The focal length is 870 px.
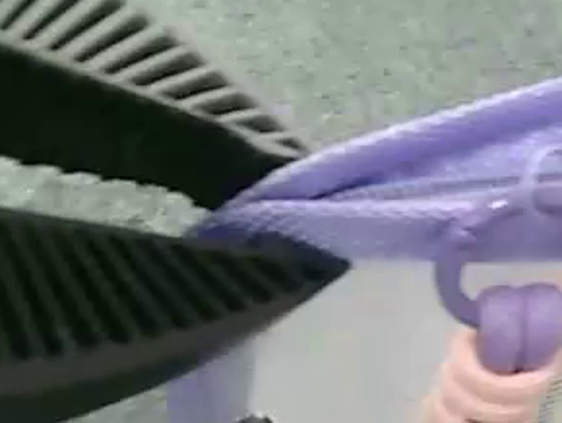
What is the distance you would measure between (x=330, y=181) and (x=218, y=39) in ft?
0.99

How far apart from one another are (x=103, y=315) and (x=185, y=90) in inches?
1.28

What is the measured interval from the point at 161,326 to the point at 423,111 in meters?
0.33

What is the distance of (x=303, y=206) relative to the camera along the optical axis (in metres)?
0.12

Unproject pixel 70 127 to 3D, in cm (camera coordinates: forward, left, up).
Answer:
(11.3, 2.6, 1.0)

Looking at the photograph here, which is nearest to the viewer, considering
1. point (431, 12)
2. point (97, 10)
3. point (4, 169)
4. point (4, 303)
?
point (4, 303)

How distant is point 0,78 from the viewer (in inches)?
4.24

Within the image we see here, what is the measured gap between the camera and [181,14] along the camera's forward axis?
0.41 meters

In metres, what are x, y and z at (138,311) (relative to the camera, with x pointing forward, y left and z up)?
(0.100, 0.016, -0.011)

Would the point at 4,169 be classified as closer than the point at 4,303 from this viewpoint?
No

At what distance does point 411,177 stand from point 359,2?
0.33m

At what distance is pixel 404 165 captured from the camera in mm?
120

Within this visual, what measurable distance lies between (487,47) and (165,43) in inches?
13.84

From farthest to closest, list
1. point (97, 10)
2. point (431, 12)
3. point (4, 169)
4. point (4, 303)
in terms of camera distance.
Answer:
point (431, 12), point (4, 169), point (97, 10), point (4, 303)

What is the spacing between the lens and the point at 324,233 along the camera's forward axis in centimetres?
12.0

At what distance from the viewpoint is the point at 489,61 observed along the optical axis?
17.13 inches

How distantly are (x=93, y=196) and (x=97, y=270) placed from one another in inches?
10.11

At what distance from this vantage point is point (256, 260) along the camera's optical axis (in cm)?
11.4

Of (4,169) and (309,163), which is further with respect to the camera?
(4,169)

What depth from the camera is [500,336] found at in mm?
121

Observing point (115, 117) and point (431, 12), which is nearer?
point (115, 117)

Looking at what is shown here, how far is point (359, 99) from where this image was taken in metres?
0.41

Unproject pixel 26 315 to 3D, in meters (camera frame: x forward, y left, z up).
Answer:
(0.091, 0.026, -0.011)
